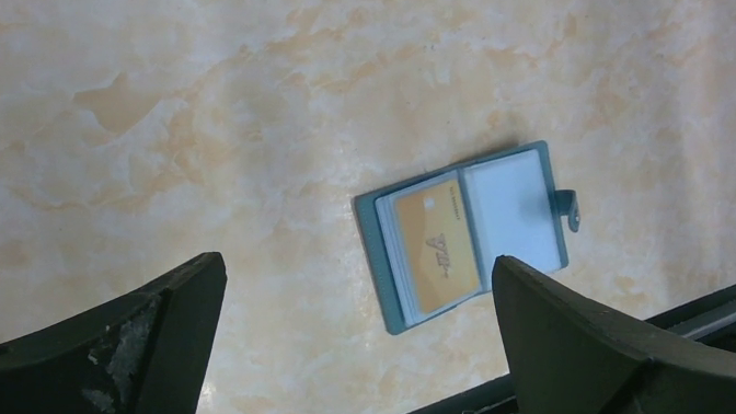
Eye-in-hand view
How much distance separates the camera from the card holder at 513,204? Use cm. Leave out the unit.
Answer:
35.3
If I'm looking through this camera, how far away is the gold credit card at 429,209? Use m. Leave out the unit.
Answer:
0.333
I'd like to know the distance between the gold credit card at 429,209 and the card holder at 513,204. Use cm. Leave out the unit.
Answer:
6.9
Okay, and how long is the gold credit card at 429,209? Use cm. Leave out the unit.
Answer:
8.6
